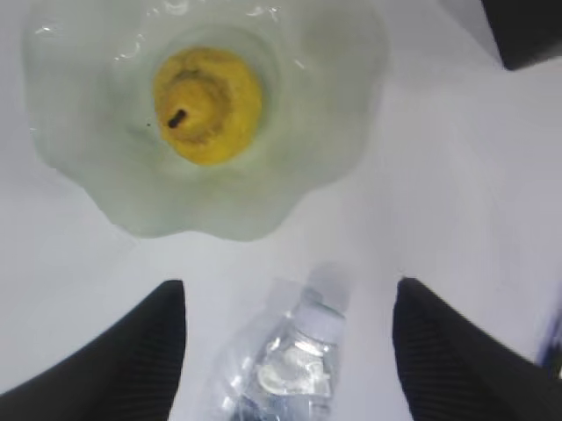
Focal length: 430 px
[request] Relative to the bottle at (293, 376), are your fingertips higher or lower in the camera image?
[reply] higher
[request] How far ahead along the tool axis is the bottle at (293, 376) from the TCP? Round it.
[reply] 11 centimeters
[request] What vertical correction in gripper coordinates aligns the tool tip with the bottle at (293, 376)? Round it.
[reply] down 13 centimeters
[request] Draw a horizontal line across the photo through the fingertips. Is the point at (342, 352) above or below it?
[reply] below
